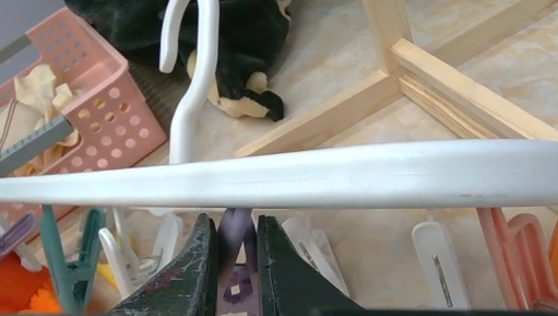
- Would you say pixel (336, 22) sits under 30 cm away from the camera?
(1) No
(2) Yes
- 1
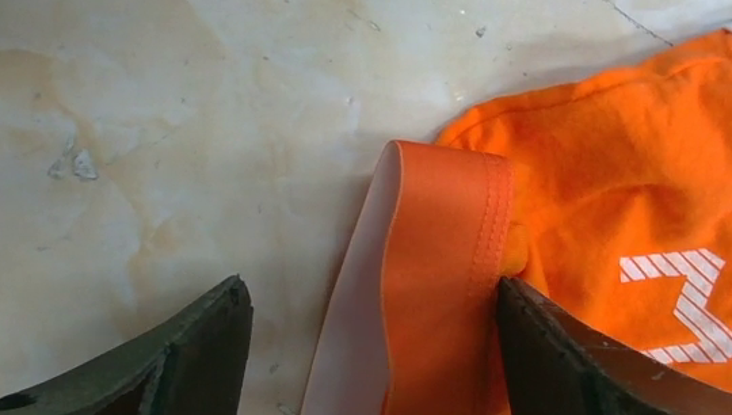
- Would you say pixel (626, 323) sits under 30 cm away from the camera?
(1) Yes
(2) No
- 1
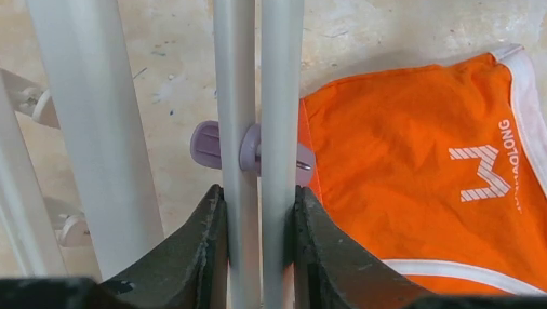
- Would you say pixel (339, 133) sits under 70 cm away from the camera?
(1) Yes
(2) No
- 1
